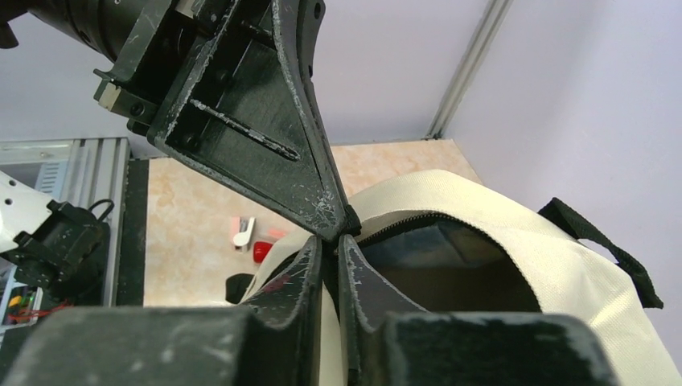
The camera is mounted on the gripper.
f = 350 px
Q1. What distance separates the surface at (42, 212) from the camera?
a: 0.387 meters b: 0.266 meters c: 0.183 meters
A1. a

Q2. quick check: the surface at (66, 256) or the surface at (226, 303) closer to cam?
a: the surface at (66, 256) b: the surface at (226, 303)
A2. a

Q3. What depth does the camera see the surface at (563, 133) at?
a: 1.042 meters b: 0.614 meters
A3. b

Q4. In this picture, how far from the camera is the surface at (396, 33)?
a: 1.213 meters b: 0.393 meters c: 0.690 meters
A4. c

